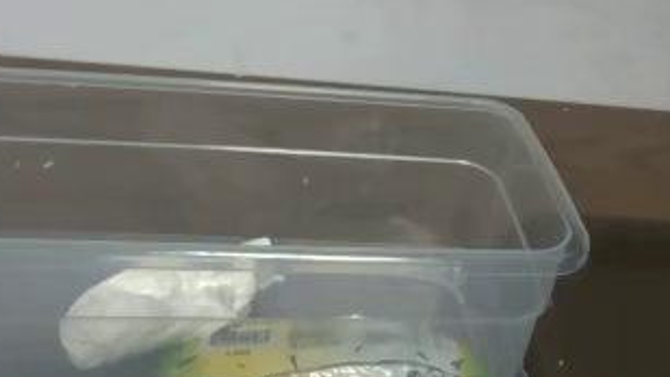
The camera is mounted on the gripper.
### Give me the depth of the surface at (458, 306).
256 mm

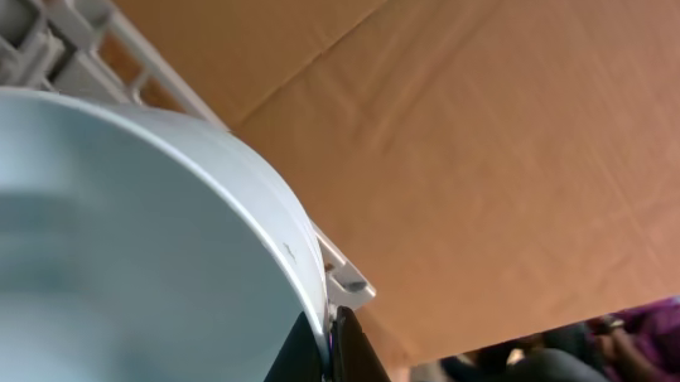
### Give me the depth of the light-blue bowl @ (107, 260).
136 mm

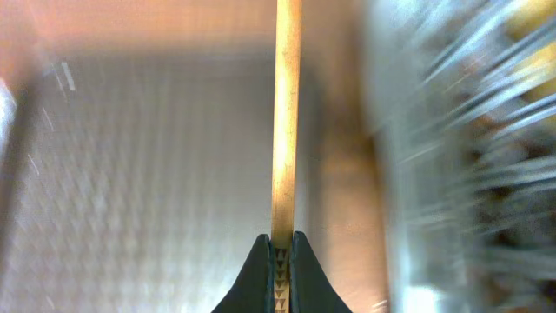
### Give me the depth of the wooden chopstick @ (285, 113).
86 mm

